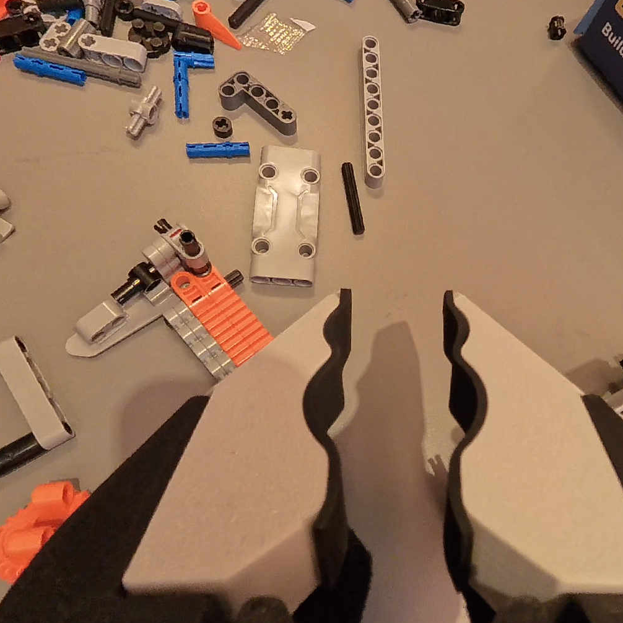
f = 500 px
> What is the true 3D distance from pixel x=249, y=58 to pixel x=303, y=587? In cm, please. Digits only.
22.0
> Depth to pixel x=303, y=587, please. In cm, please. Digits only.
7.2
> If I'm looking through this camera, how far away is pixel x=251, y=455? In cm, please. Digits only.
8.2
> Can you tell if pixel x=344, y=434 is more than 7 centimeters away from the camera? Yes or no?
yes
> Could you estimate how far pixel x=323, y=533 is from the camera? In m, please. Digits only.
0.069
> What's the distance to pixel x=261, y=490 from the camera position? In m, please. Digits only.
0.075
